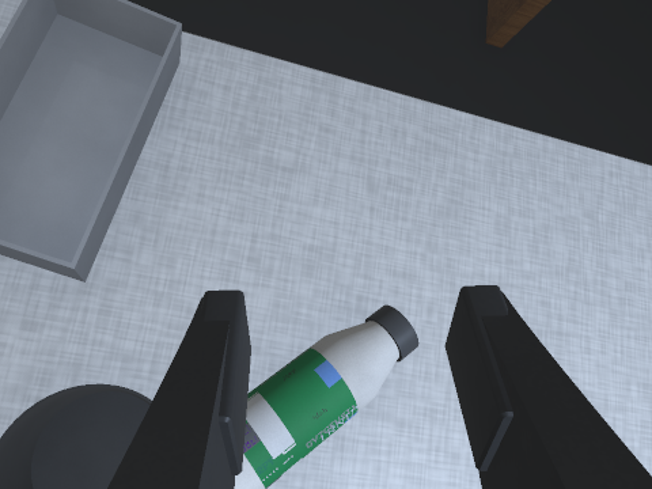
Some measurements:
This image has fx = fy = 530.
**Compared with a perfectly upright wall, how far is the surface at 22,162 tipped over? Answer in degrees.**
90

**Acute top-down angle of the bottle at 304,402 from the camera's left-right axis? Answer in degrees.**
36

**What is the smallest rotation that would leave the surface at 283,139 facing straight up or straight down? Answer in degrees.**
0

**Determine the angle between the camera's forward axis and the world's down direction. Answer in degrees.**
22

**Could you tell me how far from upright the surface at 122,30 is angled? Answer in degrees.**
0

